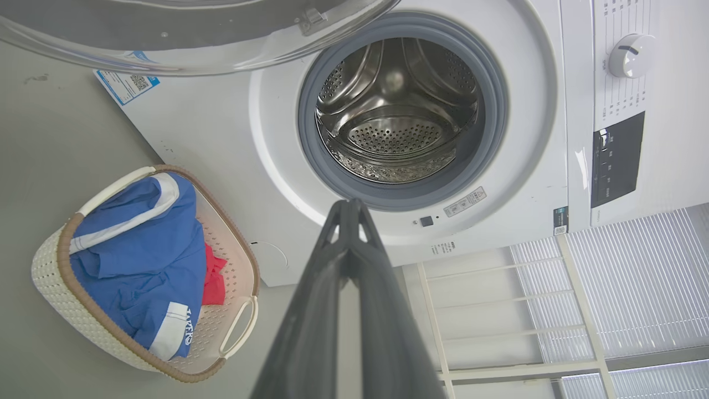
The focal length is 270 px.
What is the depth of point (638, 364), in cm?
136.7
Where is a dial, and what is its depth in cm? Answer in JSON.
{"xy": [633, 50], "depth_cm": 34.4}
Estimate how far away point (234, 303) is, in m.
0.513
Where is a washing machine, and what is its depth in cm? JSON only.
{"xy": [417, 92], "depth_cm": 78.4}
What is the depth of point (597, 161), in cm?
44.1
